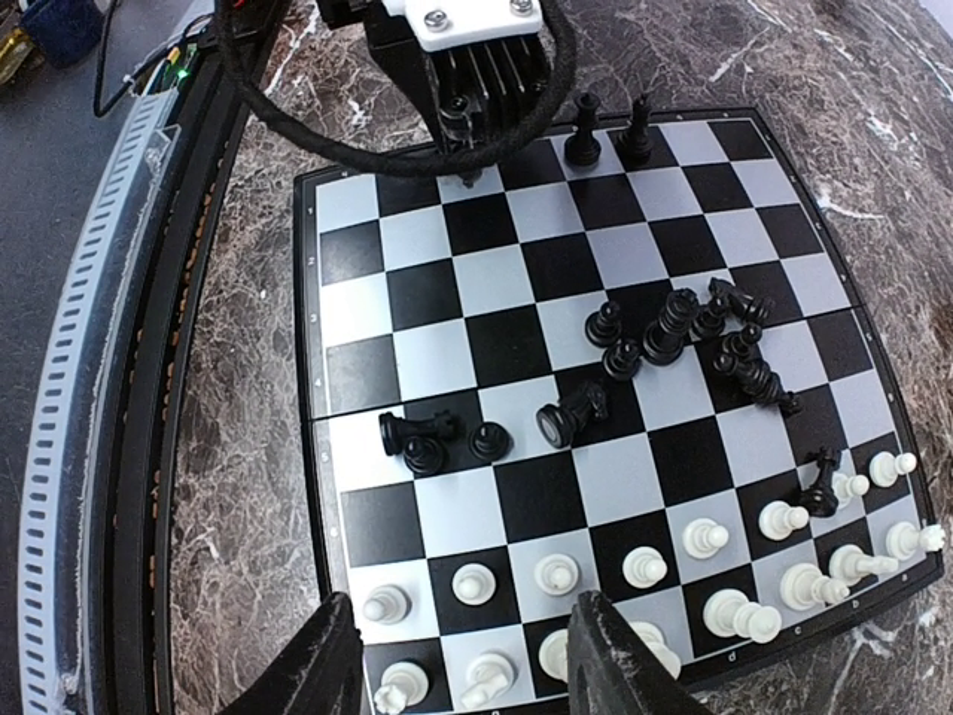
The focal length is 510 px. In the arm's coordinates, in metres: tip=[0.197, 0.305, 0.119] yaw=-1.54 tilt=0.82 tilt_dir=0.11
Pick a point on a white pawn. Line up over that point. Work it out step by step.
White pawn: pixel (779, 517)
Going straight down, the gripper lands at: (484, 586)
Offset right in the picture: about 0.118 m
Offset up in the picture: about 0.017 m
Picture right, in the arm's axes = (cos(yaw), sin(yaw)) = (cos(-1.54), sin(-1.54)) = (0.031, -1.000)
Picture up, in the arm's axes = (-sin(yaw), cos(yaw)) = (1.000, 0.031)
Move = offset right * picture right + offset up * picture up = 0.118 * (0.031, -1.000) + 0.017 * (1.000, 0.031) = (0.021, -0.117) m
New position = tip + move = (0.197, 0.305) + (0.021, -0.117) = (0.218, 0.188) m
Length of the move = sqrt(0.021^2 + (-0.117)^2) = 0.119 m
Already lined up (within 0.02 m)? 0.119 >= 0.02, so no
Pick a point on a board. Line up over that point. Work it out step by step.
Board: pixel (448, 294)
Going straight down, the gripper lands at: (484, 586)
Offset right in the picture: about -0.015 m
Offset up in the picture: about 0.122 m
Picture right, in the arm's axes = (cos(yaw), sin(yaw)) = (cos(-1.54), sin(-1.54)) = (0.031, -1.000)
Picture up, in the arm's axes = (-sin(yaw), cos(yaw)) = (1.000, 0.031)
Move = offset right * picture right + offset up * picture up = -0.015 * (0.031, -1.000) + 0.122 * (1.000, 0.031) = (0.122, 0.019) m
New position = tip + move = (0.197, 0.305) + (0.122, 0.019) = (0.319, 0.324) m
Length of the move = sqrt(0.122^2 + 0.019^2) = 0.123 m
Already lined up (within 0.02 m)? 0.123 >= 0.02, so no
